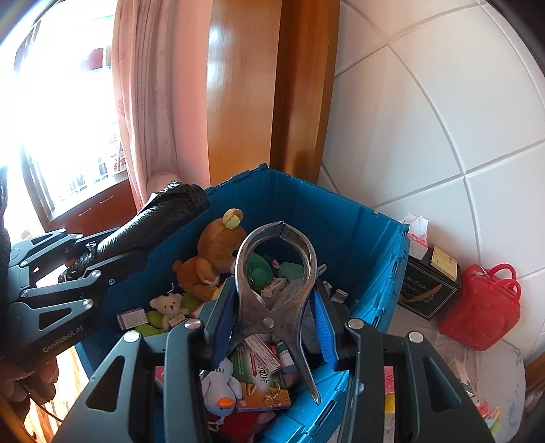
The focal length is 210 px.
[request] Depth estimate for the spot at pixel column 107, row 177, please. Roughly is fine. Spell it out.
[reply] One hundred eleven centimetres
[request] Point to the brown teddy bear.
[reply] column 211, row 259
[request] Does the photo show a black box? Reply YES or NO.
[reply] YES
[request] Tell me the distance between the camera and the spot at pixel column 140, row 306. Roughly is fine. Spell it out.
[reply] Thirty-four centimetres
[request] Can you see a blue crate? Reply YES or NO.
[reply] YES
